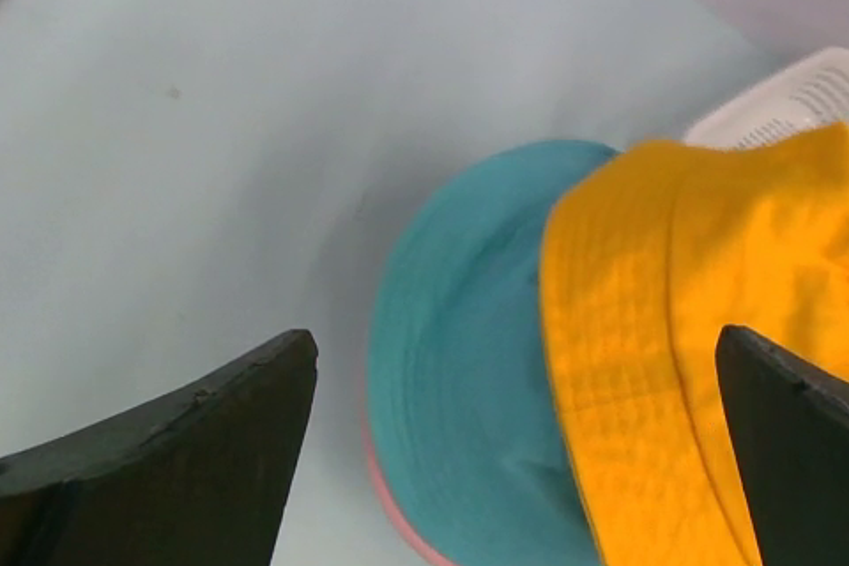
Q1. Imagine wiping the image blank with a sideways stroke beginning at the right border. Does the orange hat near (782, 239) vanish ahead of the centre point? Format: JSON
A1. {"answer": "yes"}

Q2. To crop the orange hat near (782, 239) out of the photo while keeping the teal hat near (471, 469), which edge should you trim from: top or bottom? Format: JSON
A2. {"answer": "top"}

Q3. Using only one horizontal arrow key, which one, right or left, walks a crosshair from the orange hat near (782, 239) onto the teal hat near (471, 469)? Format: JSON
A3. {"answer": "left"}

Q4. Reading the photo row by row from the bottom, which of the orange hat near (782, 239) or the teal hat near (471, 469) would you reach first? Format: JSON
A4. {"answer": "the teal hat"}

